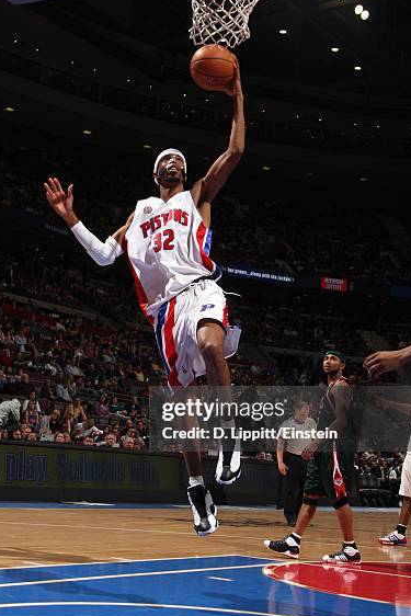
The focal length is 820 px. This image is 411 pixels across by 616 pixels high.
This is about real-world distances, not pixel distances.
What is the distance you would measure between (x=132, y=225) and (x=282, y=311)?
29194 millimetres

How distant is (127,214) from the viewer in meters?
29.8

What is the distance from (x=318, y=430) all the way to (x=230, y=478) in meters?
3.03

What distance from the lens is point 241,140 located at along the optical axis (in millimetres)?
5297

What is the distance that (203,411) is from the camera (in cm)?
1534

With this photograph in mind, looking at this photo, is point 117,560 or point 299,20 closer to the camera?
point 117,560

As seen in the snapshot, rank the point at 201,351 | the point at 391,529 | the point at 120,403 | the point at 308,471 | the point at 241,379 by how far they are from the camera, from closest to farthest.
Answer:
the point at 201,351, the point at 308,471, the point at 391,529, the point at 120,403, the point at 241,379

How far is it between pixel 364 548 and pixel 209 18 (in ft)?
18.3

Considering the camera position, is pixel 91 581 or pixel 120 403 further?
pixel 120 403

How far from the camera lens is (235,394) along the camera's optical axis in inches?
831

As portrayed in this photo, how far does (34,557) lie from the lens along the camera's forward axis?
6108mm

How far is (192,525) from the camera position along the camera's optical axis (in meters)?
10.6

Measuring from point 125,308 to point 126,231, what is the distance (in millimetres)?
22222

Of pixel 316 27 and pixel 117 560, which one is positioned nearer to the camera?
pixel 117 560

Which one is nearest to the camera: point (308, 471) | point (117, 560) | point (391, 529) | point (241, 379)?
point (117, 560)

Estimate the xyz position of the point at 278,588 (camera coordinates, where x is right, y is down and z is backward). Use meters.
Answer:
(0.46, 1.77, -5.16)

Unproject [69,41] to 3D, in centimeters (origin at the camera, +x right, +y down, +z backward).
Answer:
(-449, -882, -2698)

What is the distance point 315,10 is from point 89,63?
25.9 ft

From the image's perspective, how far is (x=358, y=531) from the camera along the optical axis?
11416 millimetres

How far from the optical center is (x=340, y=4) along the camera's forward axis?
23637 mm

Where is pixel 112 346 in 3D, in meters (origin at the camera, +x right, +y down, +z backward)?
(-2.63, 1.10, -23.05)

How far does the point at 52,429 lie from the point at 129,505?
211cm

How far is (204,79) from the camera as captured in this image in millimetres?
5396
